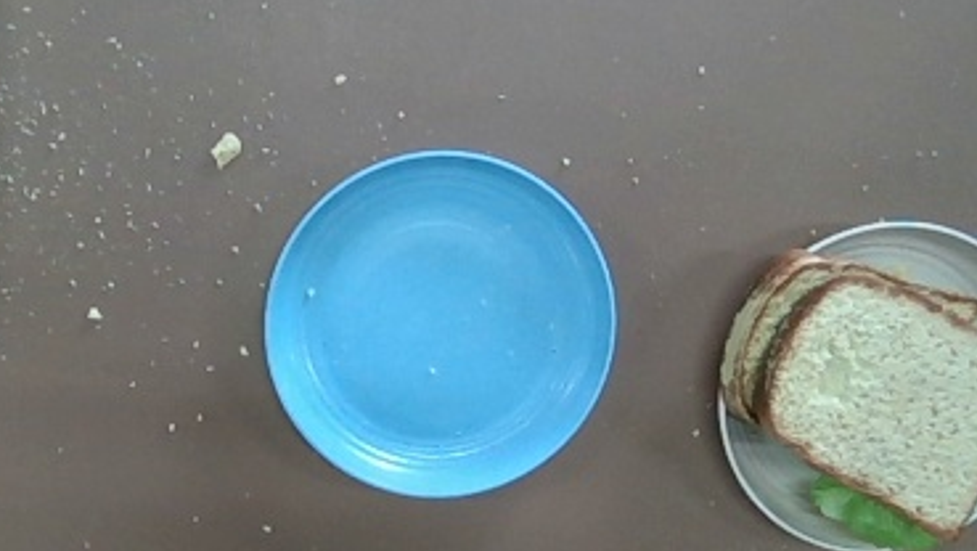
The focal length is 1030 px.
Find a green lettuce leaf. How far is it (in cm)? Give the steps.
Position in the image: (835, 501)
Edges: (812, 490), (927, 550)
Size in pixels = √((927 − 812)² + (550 − 490)²) = 130 px
Physical size ≈ 6.9 cm
Depth = focal length × physical size ÷ size in pixels = 1030 × 6.9 ÷ 130 = 54.7 cm
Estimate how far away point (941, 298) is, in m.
0.58
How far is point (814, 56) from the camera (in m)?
0.58
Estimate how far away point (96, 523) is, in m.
0.62
